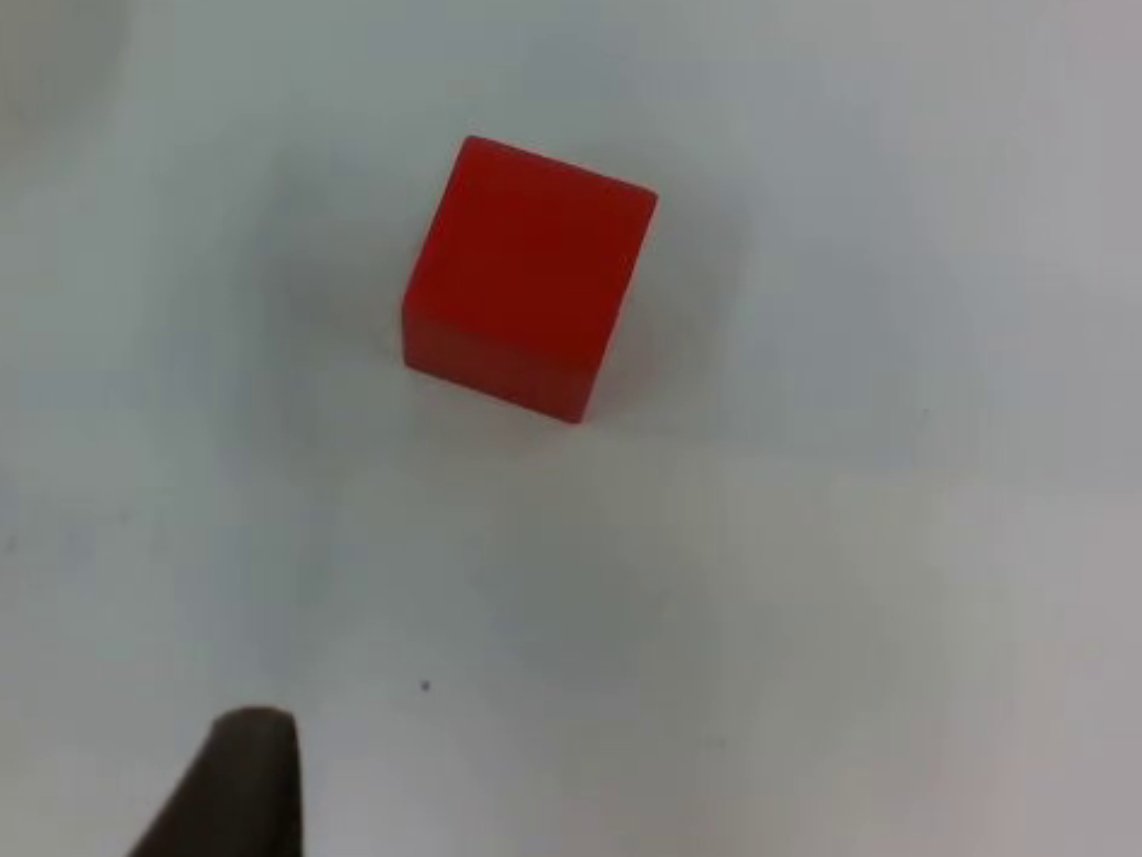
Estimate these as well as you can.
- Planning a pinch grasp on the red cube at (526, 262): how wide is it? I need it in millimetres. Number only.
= 48
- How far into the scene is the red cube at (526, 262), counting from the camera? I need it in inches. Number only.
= 13.6
